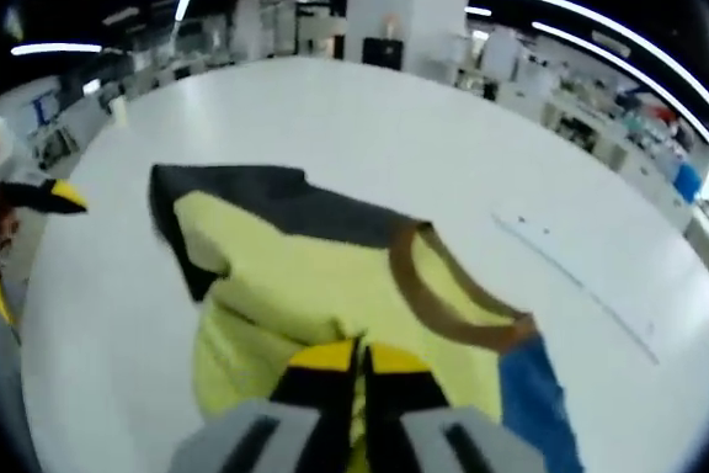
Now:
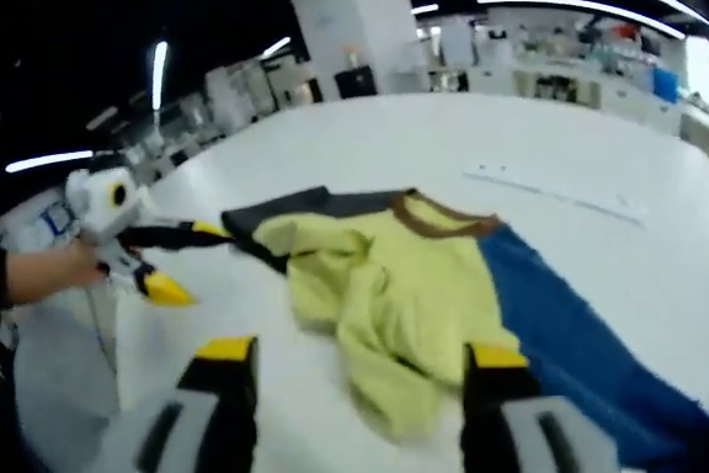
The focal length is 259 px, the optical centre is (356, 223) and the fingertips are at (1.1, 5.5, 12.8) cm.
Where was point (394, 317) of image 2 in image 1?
out of view
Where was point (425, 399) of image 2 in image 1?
out of view
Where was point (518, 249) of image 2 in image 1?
[546, 386]
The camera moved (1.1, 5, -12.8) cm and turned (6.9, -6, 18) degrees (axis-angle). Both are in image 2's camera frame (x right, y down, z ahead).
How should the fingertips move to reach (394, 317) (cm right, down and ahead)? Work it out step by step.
In image 1: out of view, so can't triangulate
Estimated depth: about 15.8 cm
Right of the camera: about 2.5 cm
Down from the camera: about 6.0 cm
From the fingertips = (right, down, depth) - fingertips = (2.5, 6.0, 15.8) - (1.1, 5.5, 12.8) = (1.4, 0.5, 3.0) cm
Is that point where the fingertips would close? no
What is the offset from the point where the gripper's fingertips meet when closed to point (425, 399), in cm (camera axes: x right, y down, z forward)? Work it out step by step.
In image 1: out of view, so can't triangulate
Estimated depth: about 13.3 cm
Right of the camera: about 4.4 cm
Down from the camera: about 11.1 cm
From the fingertips = (right, down, depth) - fingertips = (4.4, 11.1, 13.3) - (1.1, 5.5, 12.8) = (3.3, 5.6, 0.5) cm
Is that point where the fingertips would close? no
